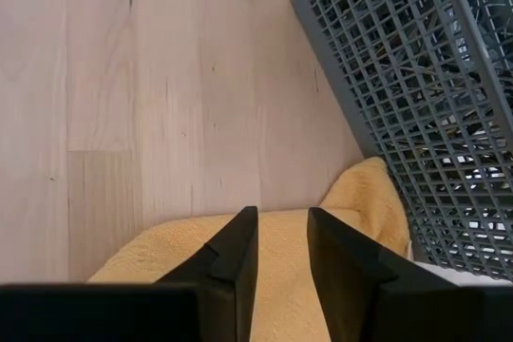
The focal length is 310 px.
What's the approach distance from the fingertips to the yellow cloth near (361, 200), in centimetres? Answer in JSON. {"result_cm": 16.2}
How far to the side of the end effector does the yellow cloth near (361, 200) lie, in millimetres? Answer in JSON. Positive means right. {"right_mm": 88}
